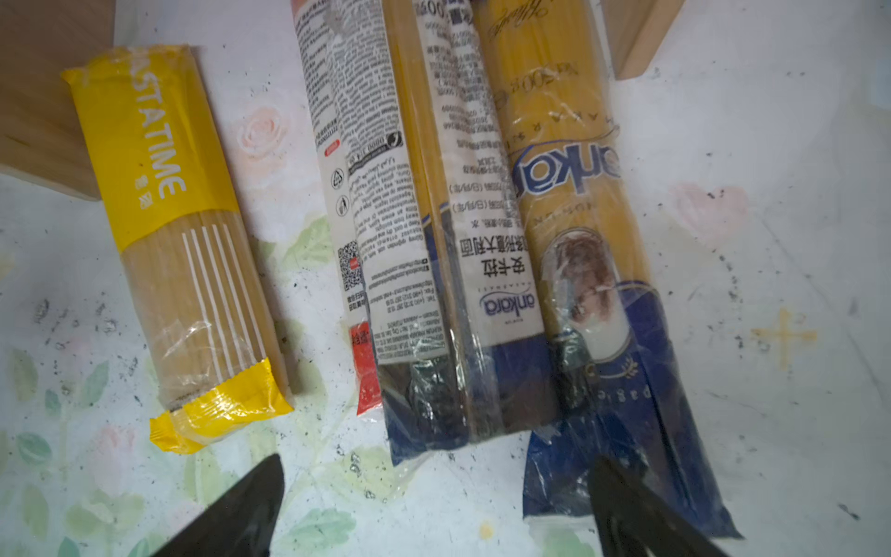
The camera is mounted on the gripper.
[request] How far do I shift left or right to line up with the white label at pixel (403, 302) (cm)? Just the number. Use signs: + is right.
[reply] -1.2
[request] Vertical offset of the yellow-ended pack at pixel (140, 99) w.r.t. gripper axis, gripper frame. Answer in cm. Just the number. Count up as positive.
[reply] 10.3
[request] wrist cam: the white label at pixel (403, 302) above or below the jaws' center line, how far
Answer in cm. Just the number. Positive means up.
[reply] 2.7
